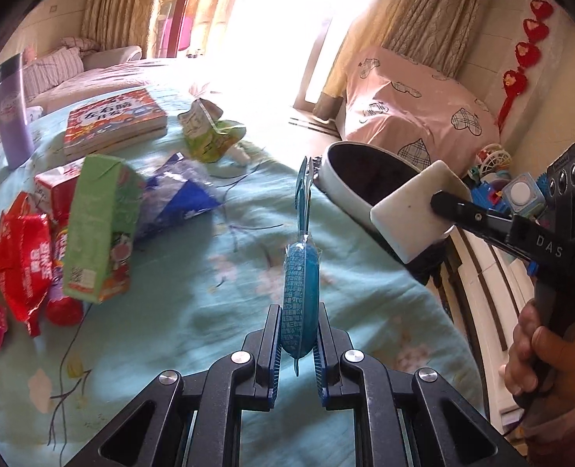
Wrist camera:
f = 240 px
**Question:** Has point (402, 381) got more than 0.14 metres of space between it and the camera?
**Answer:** no

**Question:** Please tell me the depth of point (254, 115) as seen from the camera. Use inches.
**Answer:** 67.4 inches.

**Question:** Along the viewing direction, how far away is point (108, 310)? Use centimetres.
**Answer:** That's 13.0 centimetres.

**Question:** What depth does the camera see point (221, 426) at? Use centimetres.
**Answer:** About 4.5 centimetres.

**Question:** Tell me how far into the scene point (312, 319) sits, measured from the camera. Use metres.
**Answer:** Somewhere near 0.089 metres.

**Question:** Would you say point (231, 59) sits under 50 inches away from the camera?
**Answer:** no

